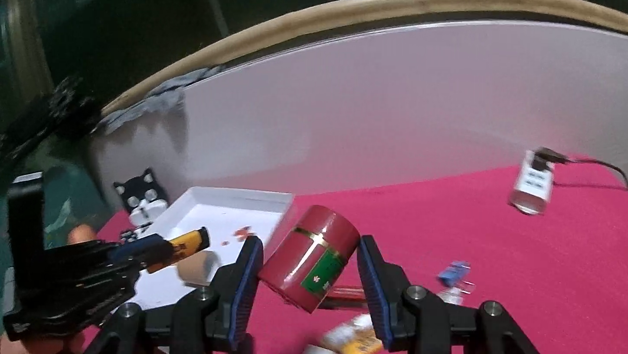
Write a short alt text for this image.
A black two-fingered gripper holding a red cylinder over a pink cloth with a white tray and small objects nearby.
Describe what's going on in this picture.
A black gripper holds a tilted red cylinder with a green patch above a bright pink surface. Behind it are a white tray, a black and white cat-like figure and a few small items, with a white device and black cable off to the right. On the left, a hand is near another black device, and a pale panel with a curved rim runs along the back.
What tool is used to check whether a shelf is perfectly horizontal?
A spirit level
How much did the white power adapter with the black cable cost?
The photo gives no way to tell what it cost.
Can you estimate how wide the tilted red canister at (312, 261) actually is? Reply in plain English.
Just about 27 millimeters.
